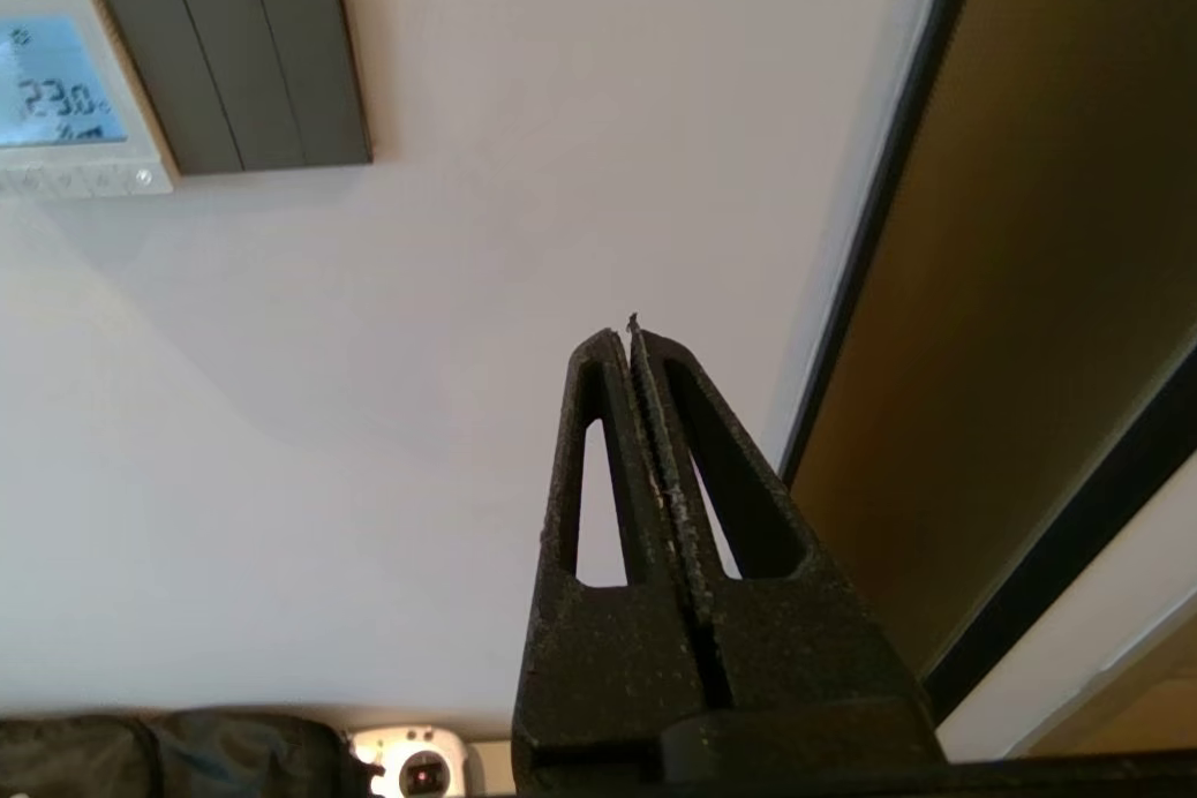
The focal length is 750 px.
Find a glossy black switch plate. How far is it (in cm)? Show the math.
Pixel: (253, 65)
Endpoints: (137, 72), (351, 57)
Size in pixels = √((351 − 137)² + (72 − 57)²) = 215 px
Physical size ≈ 9.4 cm
Depth = focal length × physical size / size in pixels = 750 × 9.4 / 215 = 32.8 cm
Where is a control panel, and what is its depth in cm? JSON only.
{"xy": [17, 83], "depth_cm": 32.2}
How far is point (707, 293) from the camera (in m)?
0.445
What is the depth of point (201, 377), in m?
0.471
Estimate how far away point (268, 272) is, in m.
0.418
